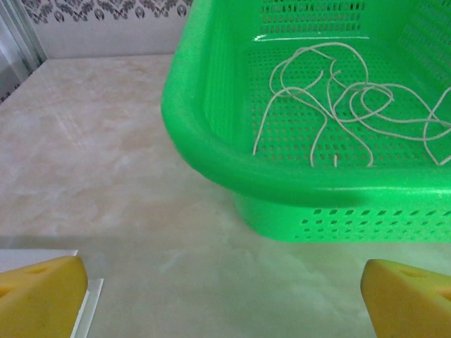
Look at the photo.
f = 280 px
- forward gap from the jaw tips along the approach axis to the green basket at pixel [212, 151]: 25 mm
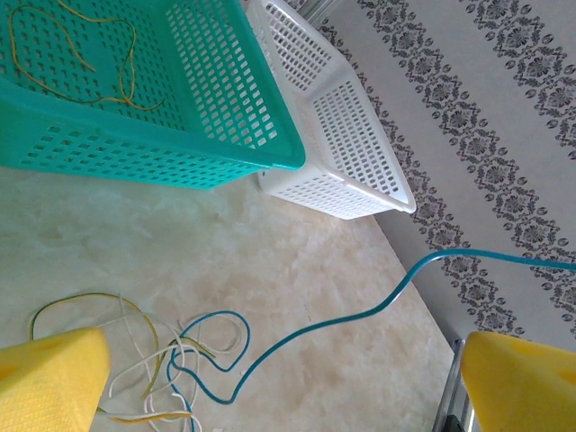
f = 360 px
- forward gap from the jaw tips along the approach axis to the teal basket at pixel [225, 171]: 239 mm
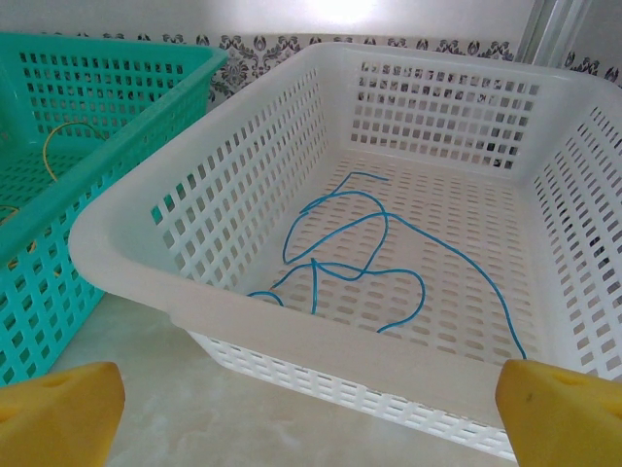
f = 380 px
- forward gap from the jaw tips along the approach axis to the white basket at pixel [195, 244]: 119 mm
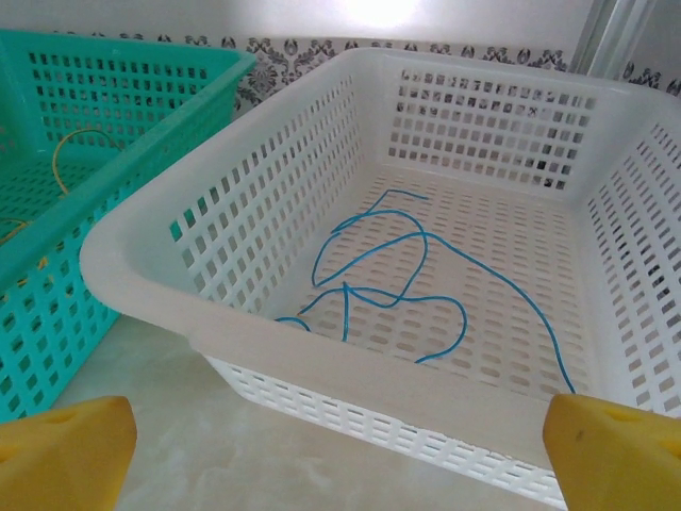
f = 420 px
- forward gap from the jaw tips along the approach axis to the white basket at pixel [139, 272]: 63 mm
